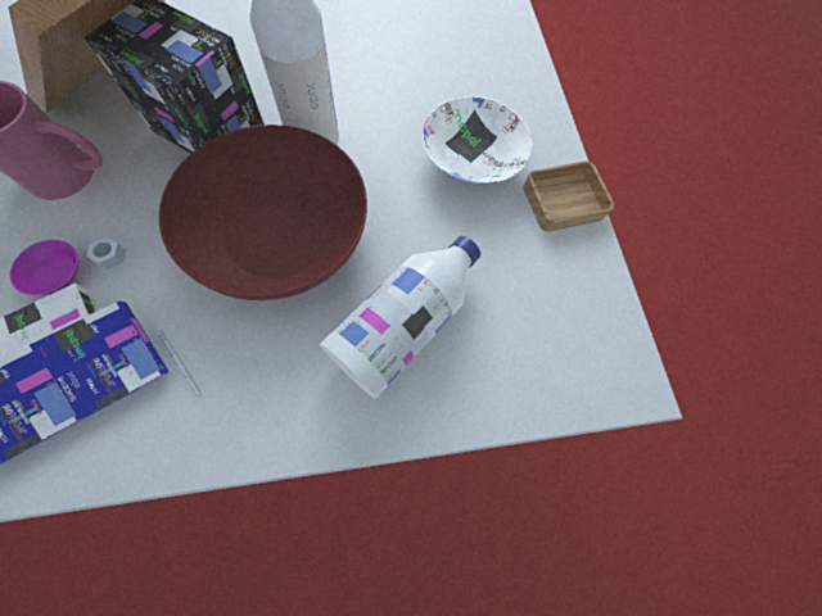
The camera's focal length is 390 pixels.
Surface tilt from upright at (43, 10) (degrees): 43
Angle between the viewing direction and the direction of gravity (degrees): 21
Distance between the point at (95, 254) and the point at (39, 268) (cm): 5.7
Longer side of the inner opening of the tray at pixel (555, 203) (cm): 7.6
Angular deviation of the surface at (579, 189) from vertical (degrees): 90
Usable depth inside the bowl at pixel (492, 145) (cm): 3.0
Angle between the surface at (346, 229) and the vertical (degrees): 54
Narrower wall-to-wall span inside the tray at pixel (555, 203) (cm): 6.4
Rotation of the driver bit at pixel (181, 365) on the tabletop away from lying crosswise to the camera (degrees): 51
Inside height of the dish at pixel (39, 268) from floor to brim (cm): 1.2
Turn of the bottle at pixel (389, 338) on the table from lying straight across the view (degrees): 48
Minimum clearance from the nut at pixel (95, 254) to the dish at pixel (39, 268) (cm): 0.7
